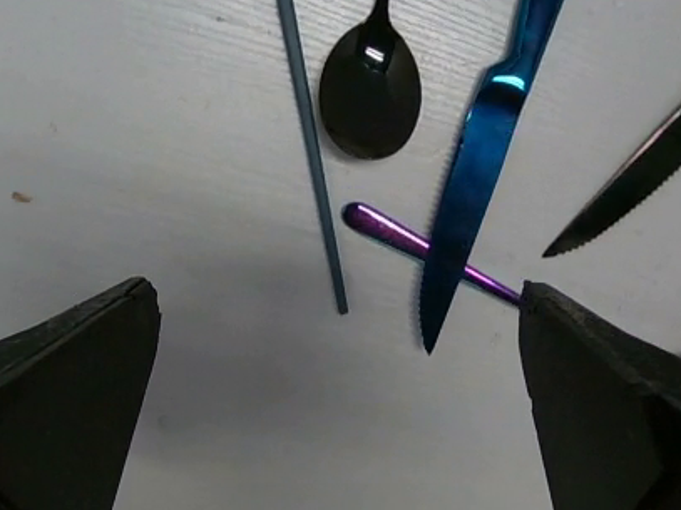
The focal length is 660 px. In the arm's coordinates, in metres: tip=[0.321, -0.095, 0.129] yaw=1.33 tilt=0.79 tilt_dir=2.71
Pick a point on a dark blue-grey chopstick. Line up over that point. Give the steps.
Dark blue-grey chopstick: pixel (298, 82)
Going straight down, the gripper lands at: (295, 231)
Error right in the picture ≈ 0.001 m
Error up in the picture ≈ 0.058 m
Picture right, in the arm's axes = (cos(yaw), sin(yaw)) = (cos(1.33), sin(1.33)) = (0.238, 0.971)
Picture up, in the arm's axes = (-sin(yaw), cos(yaw)) = (-0.971, 0.238)
Move = error right · picture right + error up · picture up = 0.001 · (0.238, 0.971) + 0.058 · (-0.971, 0.238) = (-0.056, 0.015) m
New position = tip + move = (0.321, -0.095) + (-0.056, 0.015) = (0.265, -0.080) m
Distance to move = √((-0.056)² + 0.015²) = 0.058 m
Lined up before the move (within 0.02 m)? 0.058 ≥ 0.02, so no
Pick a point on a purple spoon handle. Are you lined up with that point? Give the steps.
Purple spoon handle: pixel (362, 216)
Going straight down, the gripper lands at: (295, 231)
Error right in the picture ≈ 0.026 m
Error up in the picture ≈ 0.005 m
Picture right, in the arm's axes = (cos(yaw), sin(yaw)) = (cos(1.33), sin(1.33)) = (0.238, 0.971)
Picture up, in the arm's axes = (-sin(yaw), cos(yaw)) = (-0.971, 0.238)
Move = error right · picture right + error up · picture up = 0.026 · (0.238, 0.971) + 0.005 · (-0.971, 0.238) = (0.001, 0.026) m
New position = tip + move = (0.321, -0.095) + (0.001, 0.026) = (0.322, -0.069) m
Distance to move = √(0.001² + 0.026²) = 0.026 m
Lined up (within 0.02 m)? 0.026 ≥ 0.02, so no
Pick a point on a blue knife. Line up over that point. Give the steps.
Blue knife: pixel (507, 81)
Going straight down, the gripper lands at: (295, 231)
Error right in the picture ≈ 0.084 m
Error up in the picture ≈ 0.060 m
Picture right, in the arm's axes = (cos(yaw), sin(yaw)) = (cos(1.33), sin(1.33)) = (0.238, 0.971)
Picture up, in the arm's axes = (-sin(yaw), cos(yaw)) = (-0.971, 0.238)
Move = error right · picture right + error up · picture up = 0.084 · (0.238, 0.971) + 0.060 · (-0.971, 0.238) = (-0.038, 0.096) m
New position = tip + move = (0.321, -0.095) + (-0.038, 0.096) = (0.283, 0.001) m
Distance to move = √((-0.038)² + 0.096²) = 0.103 m
Lined up before the move (within 0.02 m)? 0.103 ≥ 0.02, so no
